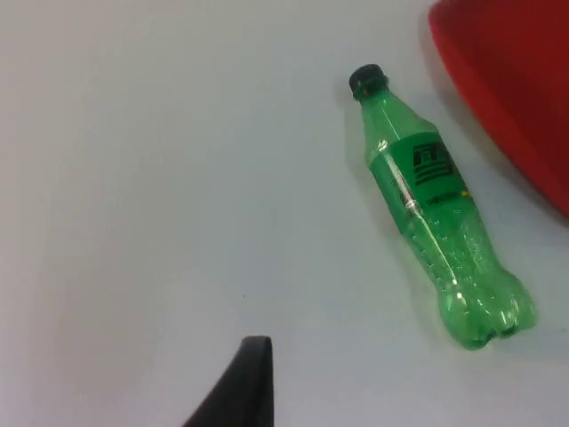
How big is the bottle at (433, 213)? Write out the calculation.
Physical size ≈ 23.6 cm
Edge pixels: (355, 73), (502, 337)
Apparent size = √((502 − 355)² + (337 − 73)²) = 302 px
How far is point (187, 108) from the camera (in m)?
0.483
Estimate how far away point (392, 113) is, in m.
0.426
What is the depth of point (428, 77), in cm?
49.5
